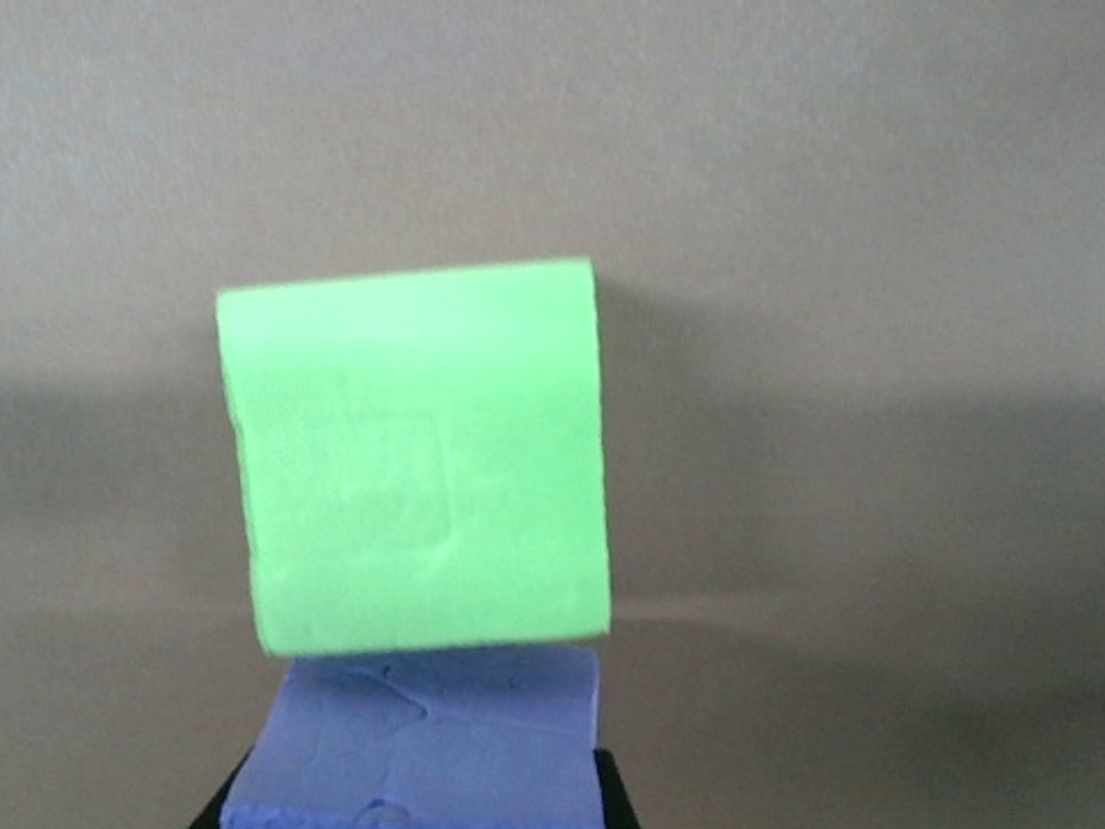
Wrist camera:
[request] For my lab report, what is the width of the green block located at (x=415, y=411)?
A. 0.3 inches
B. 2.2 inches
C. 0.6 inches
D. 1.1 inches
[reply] B. 2.2 inches
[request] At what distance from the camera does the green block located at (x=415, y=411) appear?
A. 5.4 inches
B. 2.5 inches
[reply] A. 5.4 inches
